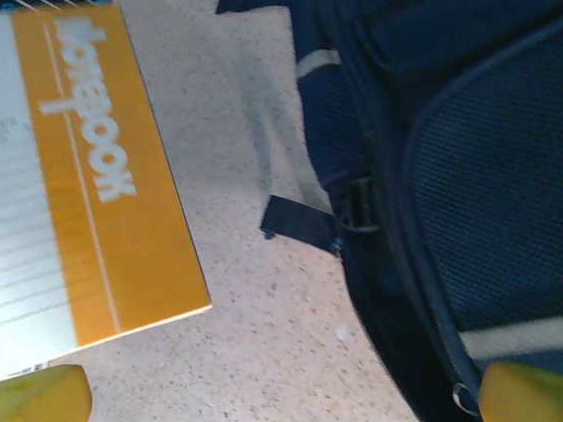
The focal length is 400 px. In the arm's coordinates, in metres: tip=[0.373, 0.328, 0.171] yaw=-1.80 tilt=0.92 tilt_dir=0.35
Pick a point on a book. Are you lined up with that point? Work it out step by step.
Book: at (76, 257)
Going straight down, the gripper lands at: (422, 366)
Gap right in the image ≈ -0.124 m
Gap up in the image ≈ 0.049 m
Image right, in the arm's axes = (cos(yaw), sin(yaw)) = (cos(-1.80), sin(-1.80)) = (-0.227, -0.974)
Image up, in the arm's axes = (-sin(yaw), cos(yaw)) = (0.974, -0.227)
Move = gap right * image right + gap up * image up = -0.124 * (-0.227, -0.974) + 0.049 * (0.974, -0.227) = (0.076, 0.110) m
Target = tip + move = (0.373, 0.328) + (0.076, 0.110) = (0.449, 0.438) m
Distance to move = sqrt(0.076^2 + 0.110^2) = 0.134 m
Lined up (within 0.02 m)? 0.134 >= 0.02, so no
